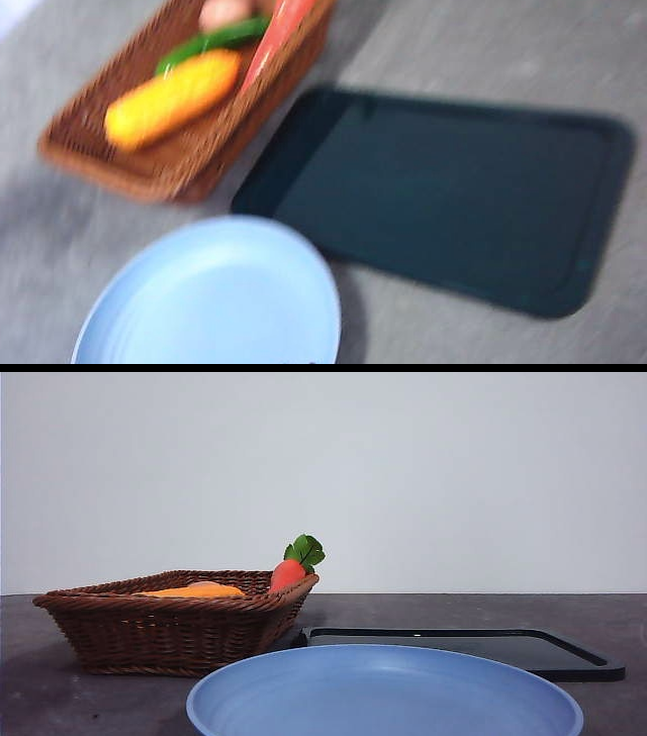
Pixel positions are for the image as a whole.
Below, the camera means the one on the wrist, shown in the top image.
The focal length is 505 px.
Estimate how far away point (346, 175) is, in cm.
39.8
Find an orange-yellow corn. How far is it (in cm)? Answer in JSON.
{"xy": [172, 98], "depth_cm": 45.0}
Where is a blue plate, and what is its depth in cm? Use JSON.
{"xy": [204, 340], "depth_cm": 36.9}
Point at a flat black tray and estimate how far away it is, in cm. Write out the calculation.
Position in the image: (456, 191)
Opposite edges: (276, 132), (610, 228)
Size in the image = sqrt((610 - 276)**2 + (228 - 132)**2) = 348 px
Real size ~ 26.7 cm
Depth = focal length * real size / size in the image = 505 * 26.7 / 348 = 38.7 cm
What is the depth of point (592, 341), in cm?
28.2
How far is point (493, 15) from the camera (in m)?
0.44
